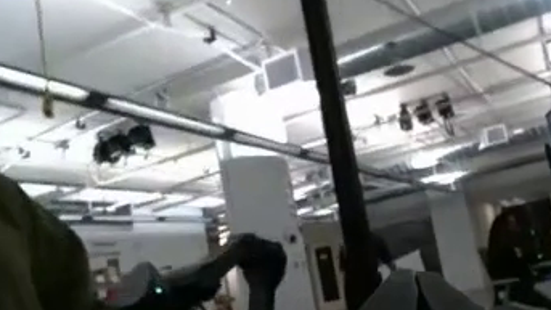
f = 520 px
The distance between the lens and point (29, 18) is 312 centimetres.
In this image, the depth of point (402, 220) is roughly 490 centimetres.
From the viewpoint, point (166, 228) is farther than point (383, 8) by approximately 139 centimetres.
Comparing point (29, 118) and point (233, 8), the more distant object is point (29, 118).
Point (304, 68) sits 384 centimetres from the camera.
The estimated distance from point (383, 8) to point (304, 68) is 71 centimetres.
